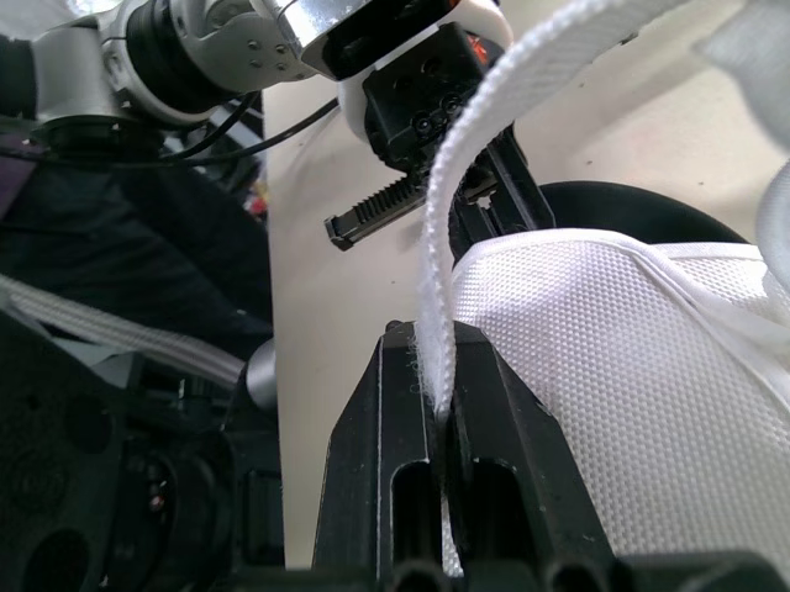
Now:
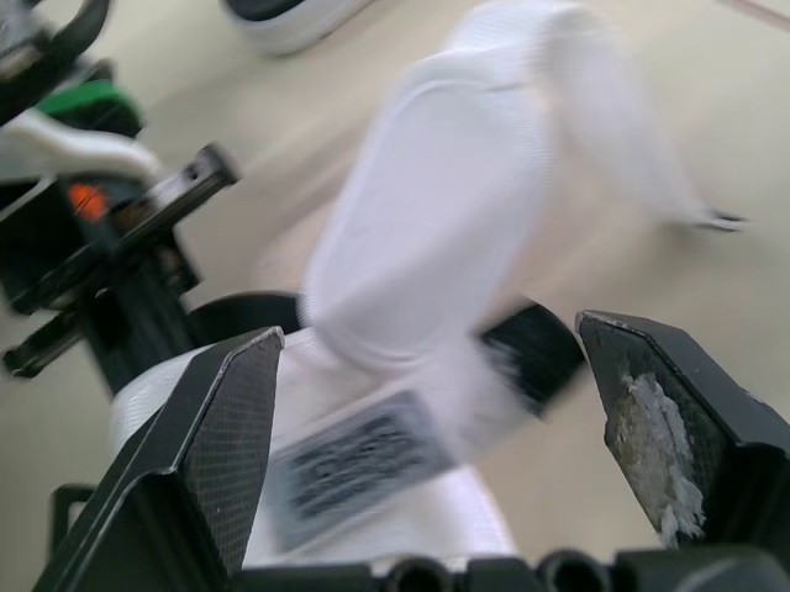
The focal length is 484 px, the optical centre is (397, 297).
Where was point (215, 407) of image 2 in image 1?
on the gripper
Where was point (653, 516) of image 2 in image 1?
on the gripper
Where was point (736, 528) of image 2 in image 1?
on the gripper
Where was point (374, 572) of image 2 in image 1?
on the gripper
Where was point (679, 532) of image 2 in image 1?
on the gripper
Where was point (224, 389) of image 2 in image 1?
on the gripper
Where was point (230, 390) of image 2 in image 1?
on the gripper
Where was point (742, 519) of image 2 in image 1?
on the gripper
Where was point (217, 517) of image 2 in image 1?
on the gripper
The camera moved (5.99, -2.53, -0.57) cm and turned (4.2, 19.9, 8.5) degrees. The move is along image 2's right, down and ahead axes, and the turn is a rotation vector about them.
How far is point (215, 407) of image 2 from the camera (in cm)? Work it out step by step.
Match in image 1: it moves with the camera, so can't triangulate
Depth: about 6.9 cm
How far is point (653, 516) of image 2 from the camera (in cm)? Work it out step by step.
Match in image 1: it moves with the camera, so can't triangulate
Depth: about 7.5 cm
